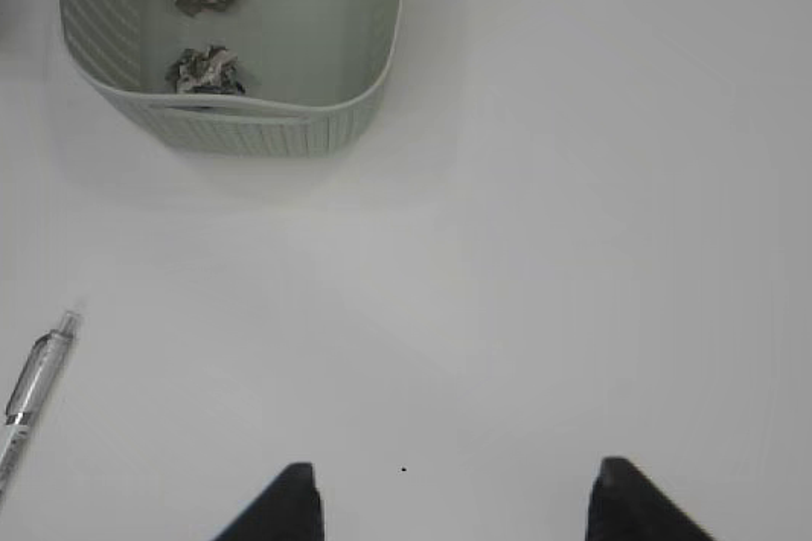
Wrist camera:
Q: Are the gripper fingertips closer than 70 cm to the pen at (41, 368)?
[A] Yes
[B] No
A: A
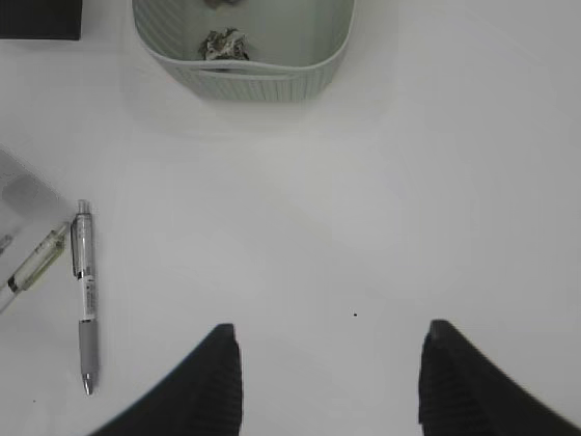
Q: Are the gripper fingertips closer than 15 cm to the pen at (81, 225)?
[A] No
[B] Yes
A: A
